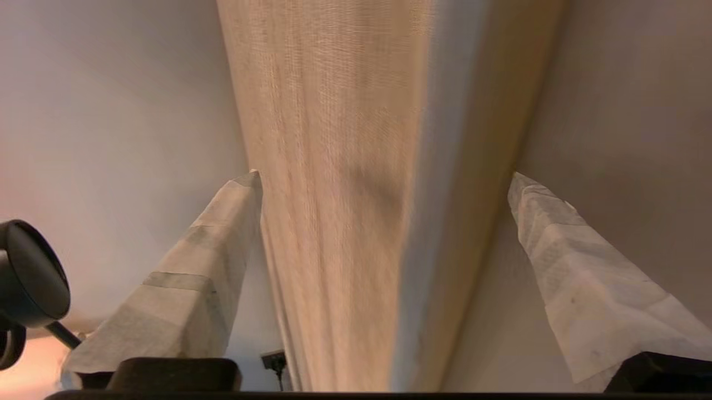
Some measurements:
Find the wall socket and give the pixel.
<274, 361>
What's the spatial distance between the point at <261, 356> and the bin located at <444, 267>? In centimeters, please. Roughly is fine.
I can't spot any bin.
